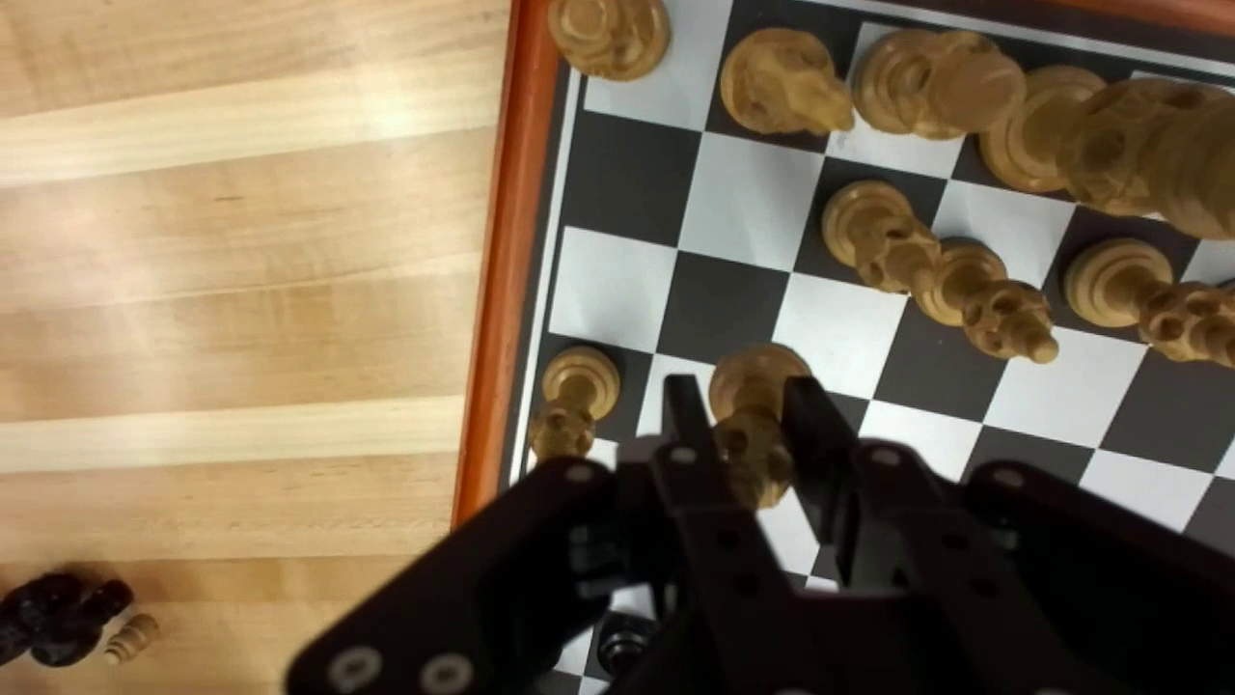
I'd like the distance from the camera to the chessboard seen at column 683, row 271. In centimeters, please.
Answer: Approximately 25.1 centimeters.
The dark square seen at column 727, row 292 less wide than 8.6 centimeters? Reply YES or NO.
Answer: YES.
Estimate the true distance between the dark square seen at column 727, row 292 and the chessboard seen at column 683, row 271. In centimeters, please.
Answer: Approximately 1.7 centimeters.
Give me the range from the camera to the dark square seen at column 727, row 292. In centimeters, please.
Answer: Approximately 25.1 centimeters.
